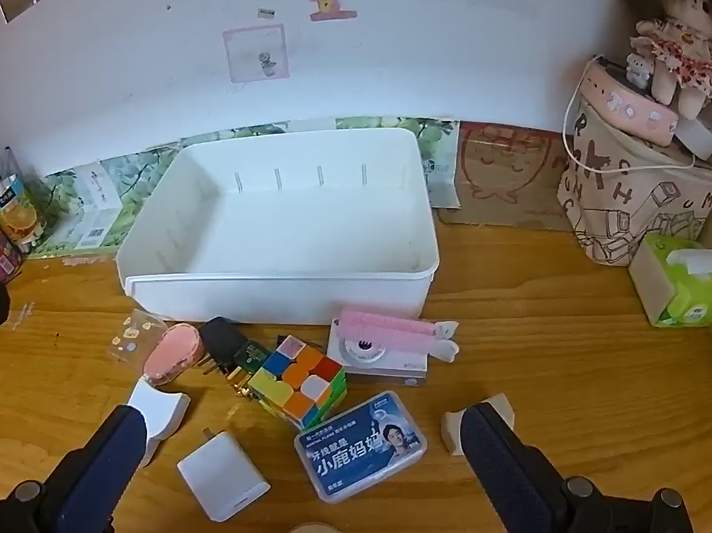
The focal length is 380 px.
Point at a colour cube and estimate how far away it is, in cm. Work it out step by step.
Position in the image: (297, 383)
Endpoints: (275, 414), (324, 354)
Size in the image = √((324 - 275)² + (414 - 354)²) = 77 px
Real size ≈ 6.0 cm
Distance from the camera = focal length × real size / size in the image = 380 × 6.0 / 77 = 29.6 cm
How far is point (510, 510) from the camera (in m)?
0.072
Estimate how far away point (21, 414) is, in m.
0.357
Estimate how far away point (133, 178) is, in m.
0.536
